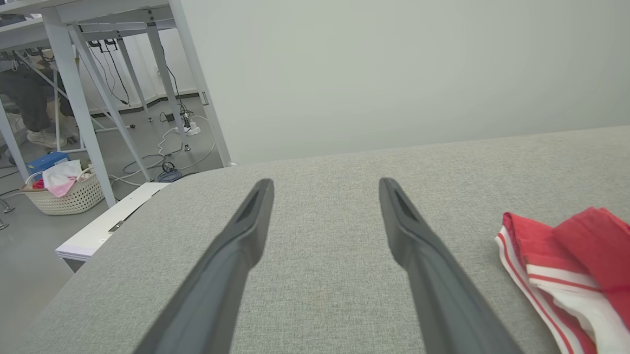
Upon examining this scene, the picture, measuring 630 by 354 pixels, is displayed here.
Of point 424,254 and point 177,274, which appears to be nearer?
point 424,254

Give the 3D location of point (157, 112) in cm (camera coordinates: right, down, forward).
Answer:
(-156.5, -64.7, 258.0)

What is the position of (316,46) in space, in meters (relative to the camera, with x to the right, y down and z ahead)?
(0.003, -0.309, 0.609)

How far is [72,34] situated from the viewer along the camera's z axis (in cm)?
100.7

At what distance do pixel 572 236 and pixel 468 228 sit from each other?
0.087 meters

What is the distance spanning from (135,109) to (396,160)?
2.929m

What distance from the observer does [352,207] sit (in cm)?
33.2

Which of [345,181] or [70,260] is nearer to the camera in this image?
[345,181]

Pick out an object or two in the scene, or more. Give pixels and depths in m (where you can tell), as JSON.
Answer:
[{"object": "seated person", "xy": [1, 74]}, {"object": "basket", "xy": [66, 192], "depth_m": 1.081}]

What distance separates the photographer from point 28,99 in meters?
1.811

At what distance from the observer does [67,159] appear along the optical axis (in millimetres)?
1282

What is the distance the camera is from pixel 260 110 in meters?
0.703

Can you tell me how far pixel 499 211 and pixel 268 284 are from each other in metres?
0.258

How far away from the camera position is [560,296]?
184mm

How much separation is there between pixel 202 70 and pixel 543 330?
0.754 metres

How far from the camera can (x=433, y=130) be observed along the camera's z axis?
70.3 cm

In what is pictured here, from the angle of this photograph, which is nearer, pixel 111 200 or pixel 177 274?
pixel 177 274

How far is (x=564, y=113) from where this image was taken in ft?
2.165
